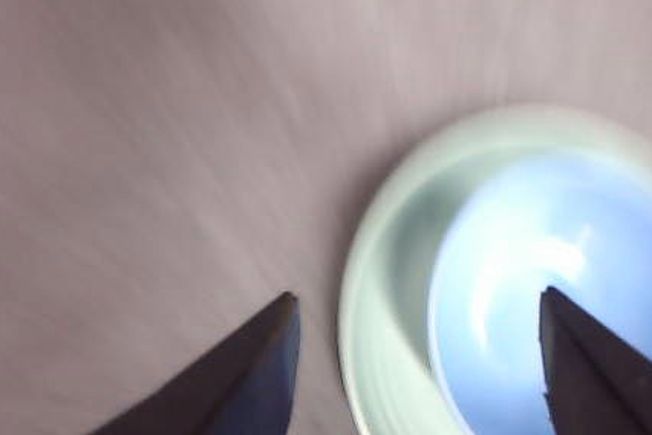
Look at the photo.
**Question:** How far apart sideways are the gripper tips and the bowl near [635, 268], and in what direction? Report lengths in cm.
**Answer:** Right: 10.9cm.

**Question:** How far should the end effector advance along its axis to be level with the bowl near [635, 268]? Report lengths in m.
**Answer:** 0.208m.

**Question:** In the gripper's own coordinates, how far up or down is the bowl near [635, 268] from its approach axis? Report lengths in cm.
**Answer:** Down: 11.5cm.

